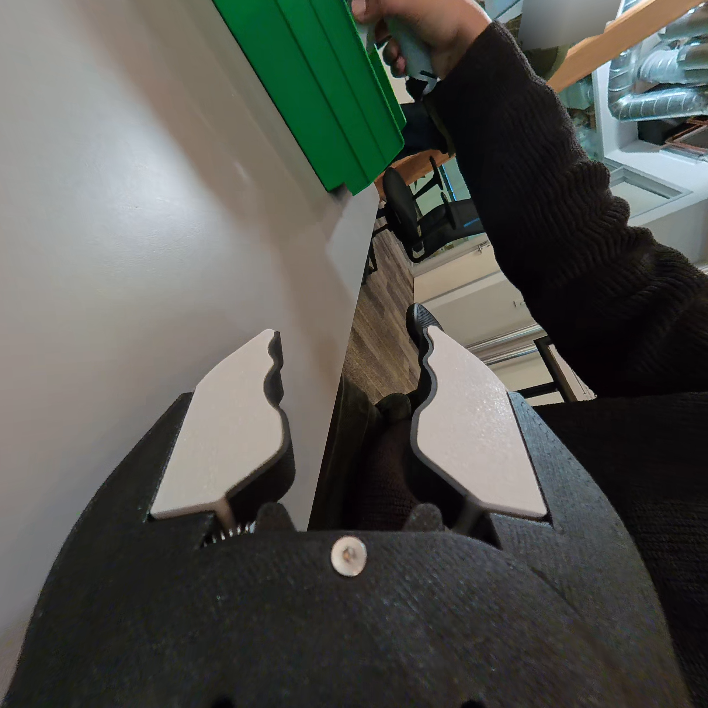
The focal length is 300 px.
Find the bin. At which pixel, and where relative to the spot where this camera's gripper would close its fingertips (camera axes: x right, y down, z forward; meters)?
(325, 96), offset (-0.027, -0.245, 0.150)

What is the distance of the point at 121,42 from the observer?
0.16 meters

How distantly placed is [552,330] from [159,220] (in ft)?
1.35

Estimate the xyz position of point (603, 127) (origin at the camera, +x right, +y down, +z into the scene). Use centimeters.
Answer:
(269.0, -244.0, 320.4)

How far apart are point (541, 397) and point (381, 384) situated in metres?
1.20

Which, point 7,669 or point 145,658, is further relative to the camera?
point 7,669

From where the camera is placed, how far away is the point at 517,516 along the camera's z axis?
5.9 centimetres

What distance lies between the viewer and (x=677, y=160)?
265.2 cm

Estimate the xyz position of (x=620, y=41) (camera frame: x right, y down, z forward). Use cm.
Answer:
(166.9, -196.0, 186.3)

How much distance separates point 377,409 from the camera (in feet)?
1.39

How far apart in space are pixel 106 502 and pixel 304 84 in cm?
37.5

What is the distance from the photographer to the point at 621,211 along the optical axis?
293mm

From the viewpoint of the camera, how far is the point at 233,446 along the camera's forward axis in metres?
0.07

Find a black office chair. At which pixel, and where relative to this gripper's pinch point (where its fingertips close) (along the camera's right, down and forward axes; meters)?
[402, 207], offset (0.300, -0.897, 1.688)

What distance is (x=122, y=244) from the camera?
0.423ft

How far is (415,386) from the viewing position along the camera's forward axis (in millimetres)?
2705

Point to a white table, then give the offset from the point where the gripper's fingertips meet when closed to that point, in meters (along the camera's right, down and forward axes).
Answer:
(115, 229), offset (-0.102, -0.044, -0.016)

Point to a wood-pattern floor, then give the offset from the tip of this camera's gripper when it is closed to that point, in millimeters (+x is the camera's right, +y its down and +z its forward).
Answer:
(383, 306), offset (263, -413, 2508)

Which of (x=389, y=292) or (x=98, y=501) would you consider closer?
(x=98, y=501)

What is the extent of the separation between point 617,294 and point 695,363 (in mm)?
89

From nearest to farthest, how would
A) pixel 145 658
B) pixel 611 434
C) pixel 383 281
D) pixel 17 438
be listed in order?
pixel 145 658, pixel 17 438, pixel 611 434, pixel 383 281
